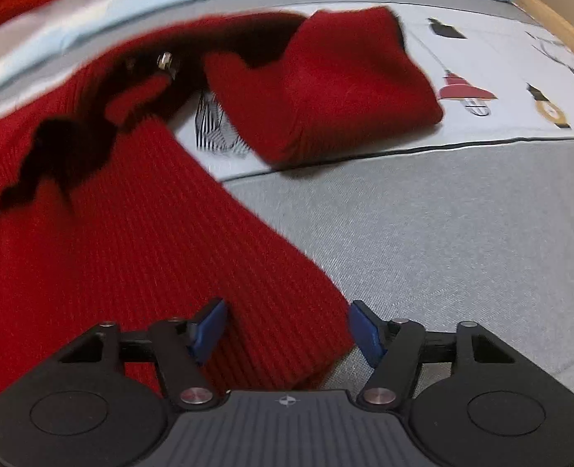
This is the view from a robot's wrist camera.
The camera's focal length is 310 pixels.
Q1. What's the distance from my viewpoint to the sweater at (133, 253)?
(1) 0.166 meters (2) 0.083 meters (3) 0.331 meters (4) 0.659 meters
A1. (1) 0.166 meters

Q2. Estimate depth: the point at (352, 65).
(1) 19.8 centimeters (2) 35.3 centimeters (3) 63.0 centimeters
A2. (1) 19.8 centimeters

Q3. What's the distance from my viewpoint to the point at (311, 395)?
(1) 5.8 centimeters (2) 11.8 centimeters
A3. (1) 5.8 centimeters

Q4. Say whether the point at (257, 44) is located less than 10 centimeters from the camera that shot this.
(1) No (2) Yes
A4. (1) No

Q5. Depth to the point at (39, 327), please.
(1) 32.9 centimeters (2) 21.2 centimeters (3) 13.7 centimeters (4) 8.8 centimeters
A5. (3) 13.7 centimeters

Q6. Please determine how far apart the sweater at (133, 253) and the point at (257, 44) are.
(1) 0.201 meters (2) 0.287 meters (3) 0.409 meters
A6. (1) 0.201 meters

